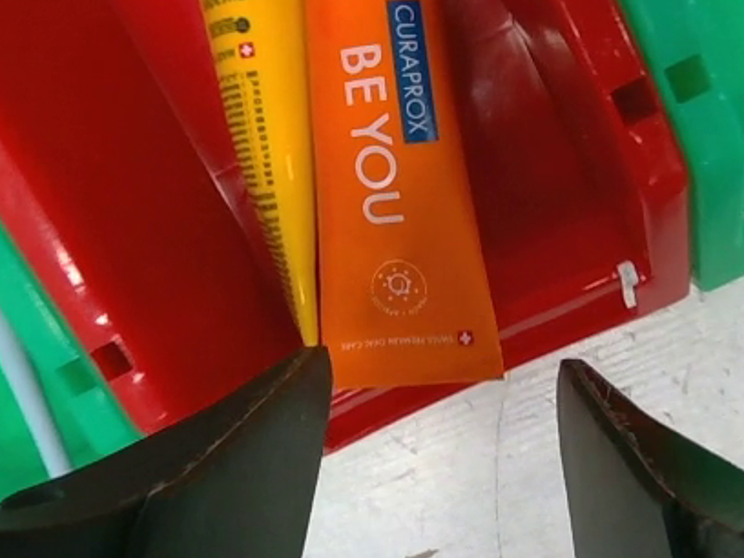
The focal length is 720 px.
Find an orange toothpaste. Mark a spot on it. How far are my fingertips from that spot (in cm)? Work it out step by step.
Where the fingertips would meet: at (440, 369), depth ≈ 14.9 cm
Orange toothpaste: at (405, 305), depth ≈ 17.1 cm
Forward = object depth - fingertip depth = 17.1 - 14.9 = 2.2 cm
Right of the fingertips ≈ -0.9 cm
Down from the fingertips ≈ -1.3 cm
Distance = √(forward² + right² + down²) = √(2.2² + (-0.9)² + (-1.3)²) = 2.7 cm
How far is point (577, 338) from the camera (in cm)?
17.9
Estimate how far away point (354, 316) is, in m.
0.174
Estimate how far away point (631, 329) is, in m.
0.220
